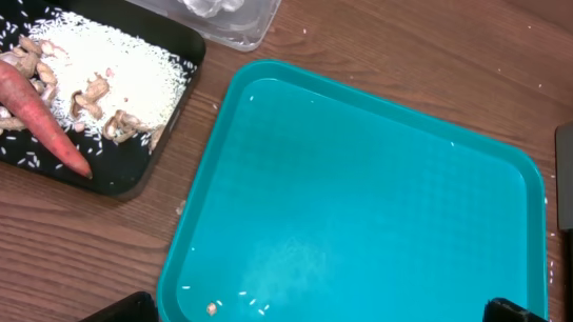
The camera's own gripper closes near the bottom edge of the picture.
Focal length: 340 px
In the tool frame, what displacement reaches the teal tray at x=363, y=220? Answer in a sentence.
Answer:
Go 46 mm to the right, 120 mm down and 248 mm forward.
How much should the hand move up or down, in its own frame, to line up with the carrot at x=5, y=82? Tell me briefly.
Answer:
You'd move 27 mm up.
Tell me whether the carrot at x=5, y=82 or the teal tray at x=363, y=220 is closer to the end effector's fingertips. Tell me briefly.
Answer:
The nearer one: the teal tray.
